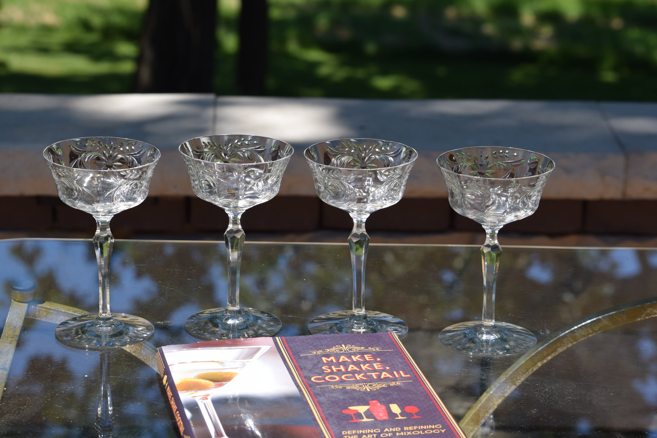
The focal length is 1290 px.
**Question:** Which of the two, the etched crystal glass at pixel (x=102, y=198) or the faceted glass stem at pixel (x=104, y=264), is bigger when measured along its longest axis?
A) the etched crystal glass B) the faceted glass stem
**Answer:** A

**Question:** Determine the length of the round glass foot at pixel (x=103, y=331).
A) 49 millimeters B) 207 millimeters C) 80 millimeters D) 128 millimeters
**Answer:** C

